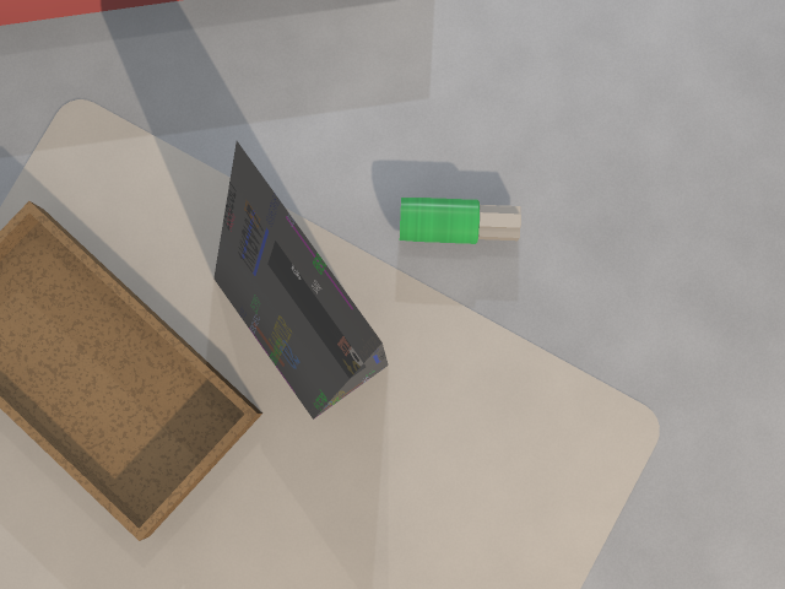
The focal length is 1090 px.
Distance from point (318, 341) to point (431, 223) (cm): 8.4
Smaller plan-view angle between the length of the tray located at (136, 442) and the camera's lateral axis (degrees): 42
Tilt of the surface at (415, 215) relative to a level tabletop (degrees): 2
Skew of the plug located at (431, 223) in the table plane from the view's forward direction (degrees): 83
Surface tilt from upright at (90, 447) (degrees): 90
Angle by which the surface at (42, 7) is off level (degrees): 90
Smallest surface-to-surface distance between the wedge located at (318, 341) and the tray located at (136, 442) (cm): 1.3
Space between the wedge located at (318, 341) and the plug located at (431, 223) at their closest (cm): 3.0
